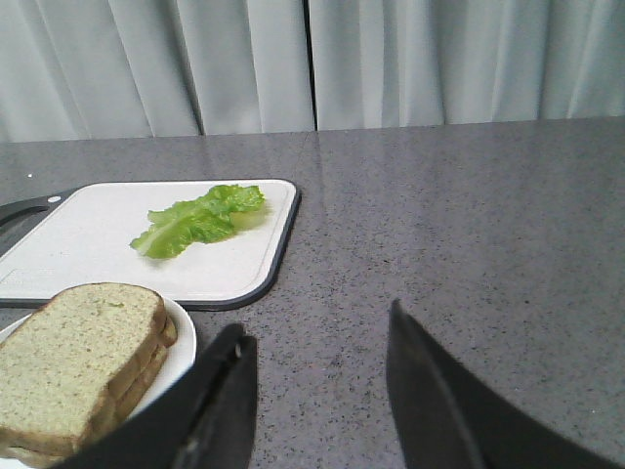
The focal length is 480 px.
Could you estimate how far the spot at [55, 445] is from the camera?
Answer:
Around 29.3 cm.
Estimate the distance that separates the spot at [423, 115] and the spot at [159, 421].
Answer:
Best guess: 73.3 cm.
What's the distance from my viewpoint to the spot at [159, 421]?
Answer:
Around 7.3 cm.
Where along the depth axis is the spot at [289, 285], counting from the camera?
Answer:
Roughly 44.6 cm from the viewpoint.
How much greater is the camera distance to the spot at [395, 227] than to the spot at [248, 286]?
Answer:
Around 7.6 cm, I think.
